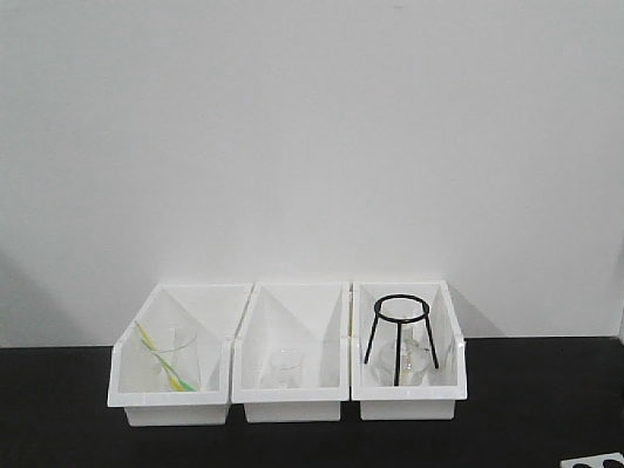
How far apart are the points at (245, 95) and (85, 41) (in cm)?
22.3
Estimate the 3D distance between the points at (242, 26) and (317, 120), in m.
0.159
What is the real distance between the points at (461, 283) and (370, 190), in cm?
21.8
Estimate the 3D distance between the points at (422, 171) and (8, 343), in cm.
74.4
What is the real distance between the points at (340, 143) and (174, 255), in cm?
32.1
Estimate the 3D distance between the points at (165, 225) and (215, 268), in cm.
9.9
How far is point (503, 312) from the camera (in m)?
0.976
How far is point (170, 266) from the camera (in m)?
0.933
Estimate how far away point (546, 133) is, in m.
0.862
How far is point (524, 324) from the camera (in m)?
0.987
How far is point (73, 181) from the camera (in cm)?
87.1
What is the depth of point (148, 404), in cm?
76.5
